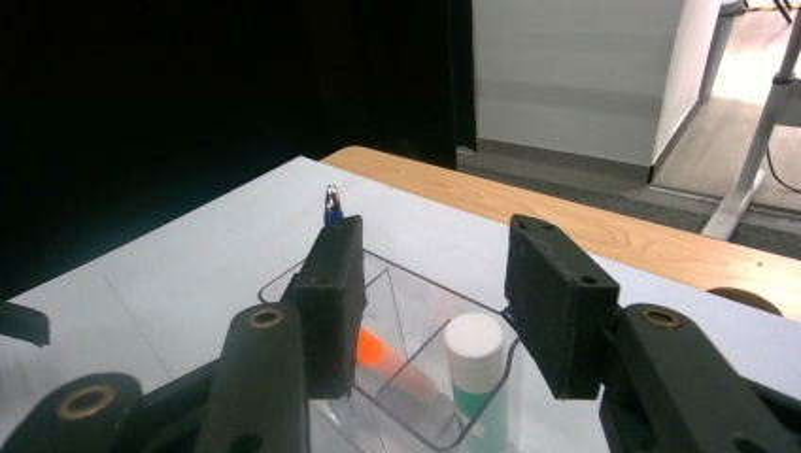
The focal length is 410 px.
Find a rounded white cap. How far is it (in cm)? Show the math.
Position in the image: (475, 333)
Endpoints: (471, 313), (478, 392)
Apparent size = √((478 − 471)² + (392 − 313)²) = 79 px
True size ≈ 3.3 cm
Distance from the camera = focal length × true size ÷ apparent size = 410 × 3.3 ÷ 79 = 17.1 cm
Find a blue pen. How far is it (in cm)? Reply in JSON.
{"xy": [331, 202], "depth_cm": 23.5}
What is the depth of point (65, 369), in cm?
33.6
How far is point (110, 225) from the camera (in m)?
1.002
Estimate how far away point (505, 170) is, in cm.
179.7
